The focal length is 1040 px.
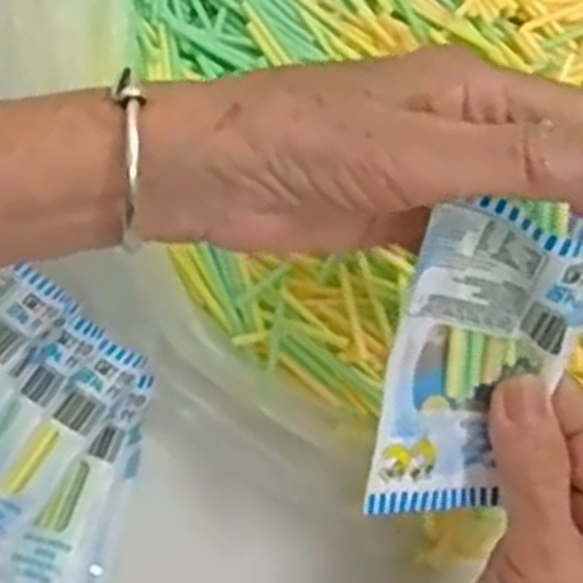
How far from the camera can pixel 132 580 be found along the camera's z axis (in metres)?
0.398

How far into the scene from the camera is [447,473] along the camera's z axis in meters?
0.342

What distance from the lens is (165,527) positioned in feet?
1.331

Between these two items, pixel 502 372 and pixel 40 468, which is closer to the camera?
pixel 502 372

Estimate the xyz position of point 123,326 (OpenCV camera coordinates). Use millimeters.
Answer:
(-69, 15, 425)

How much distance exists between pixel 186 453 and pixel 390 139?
186mm

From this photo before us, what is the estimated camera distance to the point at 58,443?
39.9 cm

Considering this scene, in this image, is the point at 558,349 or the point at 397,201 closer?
the point at 397,201

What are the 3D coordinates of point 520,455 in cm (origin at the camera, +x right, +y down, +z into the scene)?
(6.8, 4.9, 33.0)

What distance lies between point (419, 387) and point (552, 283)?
0.053 m

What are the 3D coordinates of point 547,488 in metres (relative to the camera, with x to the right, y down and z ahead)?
(0.075, 0.058, 0.323)

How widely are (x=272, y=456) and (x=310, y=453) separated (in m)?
0.015

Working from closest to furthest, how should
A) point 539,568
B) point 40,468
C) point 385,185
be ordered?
point 385,185, point 539,568, point 40,468

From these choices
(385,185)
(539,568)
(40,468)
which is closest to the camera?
(385,185)

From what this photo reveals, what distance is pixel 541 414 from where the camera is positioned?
333 mm

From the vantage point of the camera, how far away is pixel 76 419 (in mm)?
405

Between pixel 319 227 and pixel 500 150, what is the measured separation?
6.4cm

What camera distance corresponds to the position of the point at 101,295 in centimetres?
42.8

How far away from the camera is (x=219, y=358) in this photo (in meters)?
0.423

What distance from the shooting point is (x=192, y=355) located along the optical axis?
0.422 m

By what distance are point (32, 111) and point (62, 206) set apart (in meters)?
0.029

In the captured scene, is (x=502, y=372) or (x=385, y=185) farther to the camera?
(x=502, y=372)

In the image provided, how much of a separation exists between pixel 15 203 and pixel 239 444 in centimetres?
16.3
